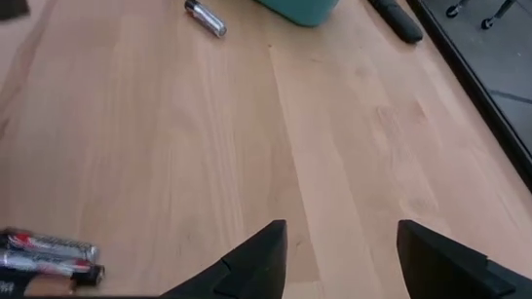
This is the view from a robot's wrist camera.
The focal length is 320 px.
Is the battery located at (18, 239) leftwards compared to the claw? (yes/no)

yes

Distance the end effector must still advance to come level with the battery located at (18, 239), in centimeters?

4.0 centimeters

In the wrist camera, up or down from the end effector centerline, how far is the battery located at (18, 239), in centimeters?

2.9 centimeters down

